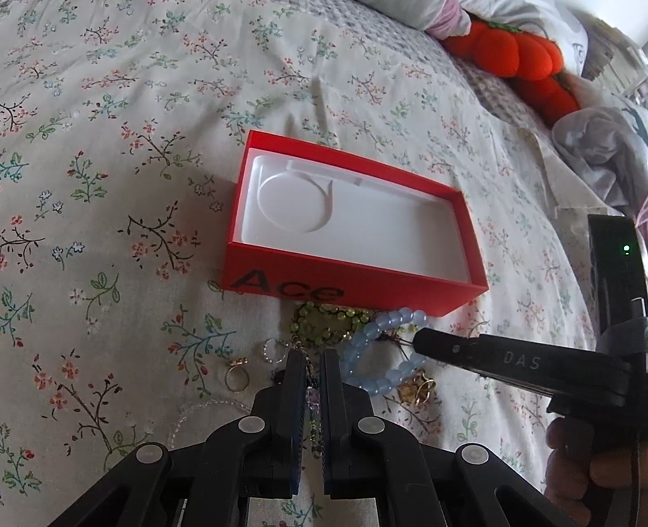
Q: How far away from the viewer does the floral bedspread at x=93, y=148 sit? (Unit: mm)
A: Somewhere near 205 millimetres.
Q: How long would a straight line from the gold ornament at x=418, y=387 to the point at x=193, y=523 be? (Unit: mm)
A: 206 millimetres
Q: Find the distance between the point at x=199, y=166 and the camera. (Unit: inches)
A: Depth: 9.3 inches.
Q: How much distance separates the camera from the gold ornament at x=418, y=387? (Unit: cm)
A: I'd say 22.2 centimetres.
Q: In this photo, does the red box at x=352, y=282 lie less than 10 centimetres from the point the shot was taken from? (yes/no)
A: no
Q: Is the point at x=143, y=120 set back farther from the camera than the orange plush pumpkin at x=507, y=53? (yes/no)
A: no
